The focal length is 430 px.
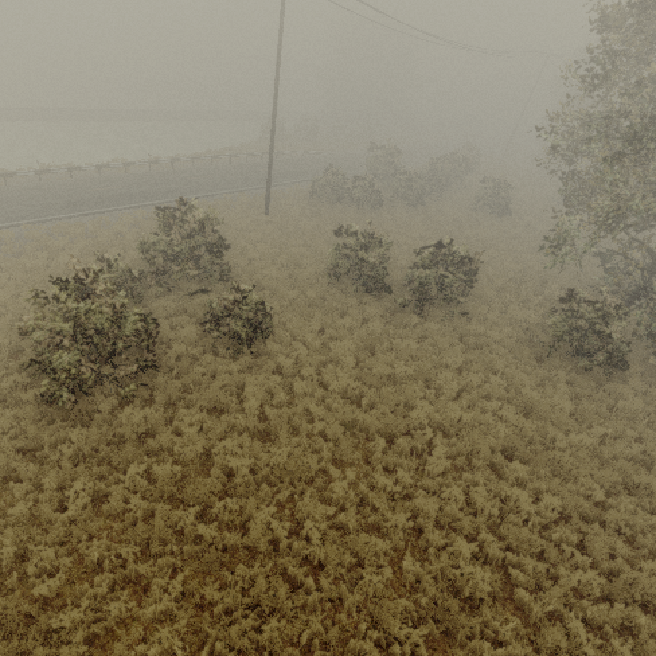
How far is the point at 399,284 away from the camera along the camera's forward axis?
19738 mm

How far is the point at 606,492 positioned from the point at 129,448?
38.1 feet

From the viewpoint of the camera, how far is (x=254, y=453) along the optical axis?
10.1 metres

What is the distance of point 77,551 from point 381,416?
768cm

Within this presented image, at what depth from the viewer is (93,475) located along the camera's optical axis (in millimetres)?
9200

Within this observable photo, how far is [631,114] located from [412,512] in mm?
13098

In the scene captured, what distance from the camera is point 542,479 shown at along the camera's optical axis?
36.2ft

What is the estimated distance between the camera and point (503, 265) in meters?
23.9

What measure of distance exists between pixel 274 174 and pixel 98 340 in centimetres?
2872

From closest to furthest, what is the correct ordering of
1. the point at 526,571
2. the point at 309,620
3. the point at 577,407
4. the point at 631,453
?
the point at 309,620, the point at 526,571, the point at 631,453, the point at 577,407

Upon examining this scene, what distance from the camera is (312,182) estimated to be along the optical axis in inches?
1197

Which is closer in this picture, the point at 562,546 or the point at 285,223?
the point at 562,546

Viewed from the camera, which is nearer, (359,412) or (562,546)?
(562,546)

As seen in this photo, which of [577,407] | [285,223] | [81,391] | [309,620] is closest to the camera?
[309,620]

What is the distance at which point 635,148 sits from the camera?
1254 cm

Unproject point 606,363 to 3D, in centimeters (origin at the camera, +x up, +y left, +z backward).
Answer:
(-124, -964, -1567)

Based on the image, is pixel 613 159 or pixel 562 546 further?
pixel 613 159

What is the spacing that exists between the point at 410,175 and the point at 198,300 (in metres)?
21.3

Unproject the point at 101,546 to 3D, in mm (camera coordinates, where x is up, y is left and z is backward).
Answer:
(-4052, 4213, -7634)
